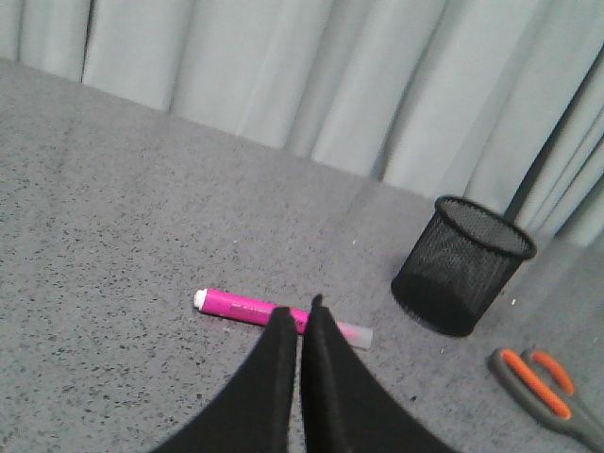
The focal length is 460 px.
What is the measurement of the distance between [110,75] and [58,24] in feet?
0.247

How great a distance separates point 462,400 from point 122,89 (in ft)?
1.667

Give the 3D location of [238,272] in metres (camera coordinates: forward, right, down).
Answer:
(0.376, -0.052, 0.052)

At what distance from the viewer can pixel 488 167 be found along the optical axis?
72.1 cm

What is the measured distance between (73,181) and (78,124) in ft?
0.382

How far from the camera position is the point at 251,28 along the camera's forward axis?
0.578 metres

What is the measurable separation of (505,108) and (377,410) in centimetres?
68.7

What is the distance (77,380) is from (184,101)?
445mm

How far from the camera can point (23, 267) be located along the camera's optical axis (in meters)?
0.299

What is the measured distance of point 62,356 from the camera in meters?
0.257

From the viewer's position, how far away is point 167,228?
39.0 centimetres

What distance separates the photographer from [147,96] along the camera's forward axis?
0.592 meters

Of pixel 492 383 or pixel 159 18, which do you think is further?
pixel 159 18

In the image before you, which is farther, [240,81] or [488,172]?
[488,172]

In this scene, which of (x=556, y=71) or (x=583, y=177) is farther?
(x=583, y=177)

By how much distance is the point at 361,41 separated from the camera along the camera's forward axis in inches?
23.02

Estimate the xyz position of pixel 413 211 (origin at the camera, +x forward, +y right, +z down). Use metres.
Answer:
(0.626, 0.150, 0.006)

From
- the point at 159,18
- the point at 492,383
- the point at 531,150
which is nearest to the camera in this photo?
the point at 492,383

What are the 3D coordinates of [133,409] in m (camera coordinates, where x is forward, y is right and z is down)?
(0.246, -0.089, 0.105)

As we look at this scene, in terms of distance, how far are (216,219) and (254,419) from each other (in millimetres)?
372

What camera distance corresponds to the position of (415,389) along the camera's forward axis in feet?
1.104

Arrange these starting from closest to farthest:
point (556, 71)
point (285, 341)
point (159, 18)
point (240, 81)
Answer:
point (285, 341), point (159, 18), point (240, 81), point (556, 71)

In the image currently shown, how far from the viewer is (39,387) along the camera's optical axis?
9.35 inches
